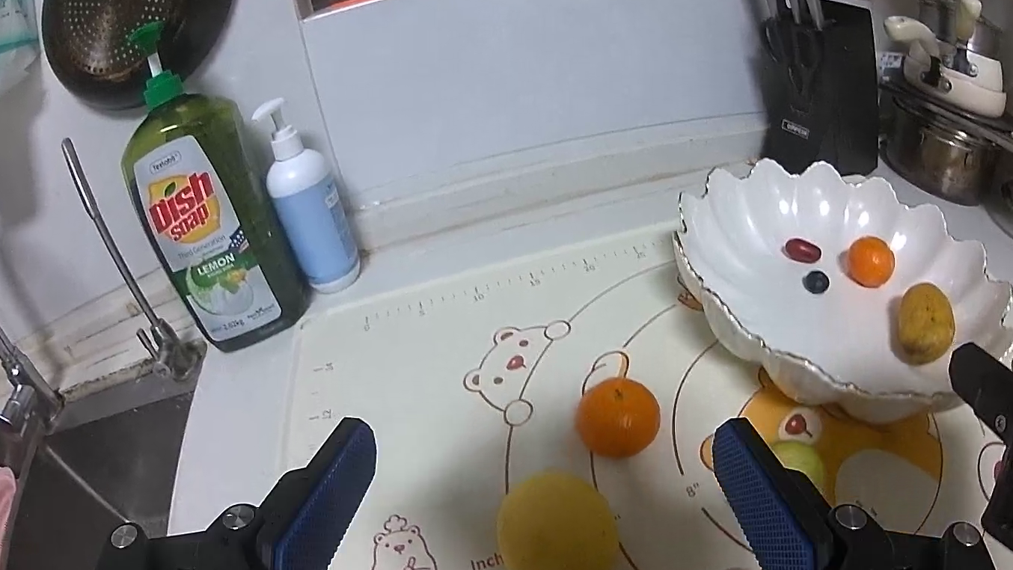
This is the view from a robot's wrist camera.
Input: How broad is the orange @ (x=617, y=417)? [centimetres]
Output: 4.7 centimetres
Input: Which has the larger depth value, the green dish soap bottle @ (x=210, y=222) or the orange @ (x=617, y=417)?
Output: the green dish soap bottle
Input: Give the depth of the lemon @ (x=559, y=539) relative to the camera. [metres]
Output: 0.169 metres
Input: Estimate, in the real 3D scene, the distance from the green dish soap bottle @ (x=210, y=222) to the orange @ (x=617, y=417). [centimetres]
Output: 32.5 centimetres
